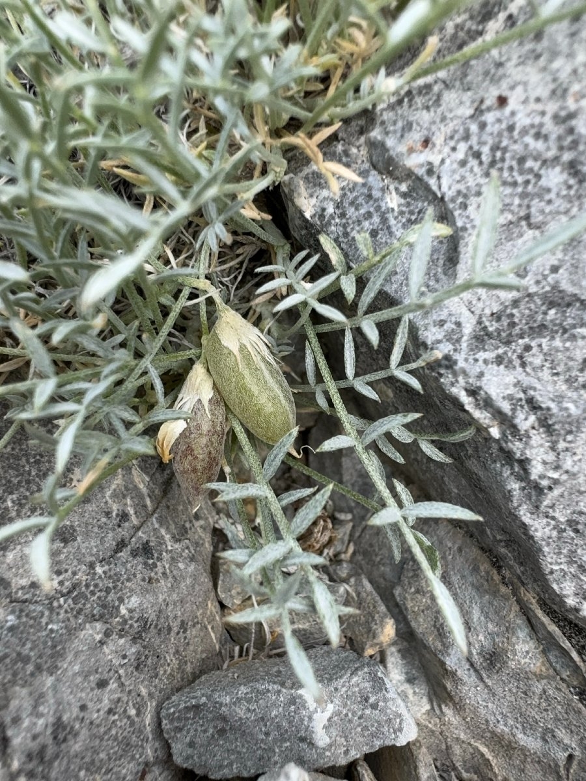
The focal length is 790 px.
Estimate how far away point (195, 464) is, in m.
0.121
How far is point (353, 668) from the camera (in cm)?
12.7
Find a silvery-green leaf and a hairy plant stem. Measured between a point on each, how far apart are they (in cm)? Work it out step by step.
Silvery-green leaf: at (487, 226), depth ~ 9.3 cm
Hairy plant stem: at (366, 454), depth ~ 11.3 cm
Offset in the image plane ~ 3.1 cm
Depth offset = 11.3 - 9.3 = 2.0 cm
Straight-line distance = sqrt(offset in the image plane**2 + depth offset**2) = sqrt(3.1**2 + 2.0**2) = 3.7 cm
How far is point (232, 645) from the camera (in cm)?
14.0
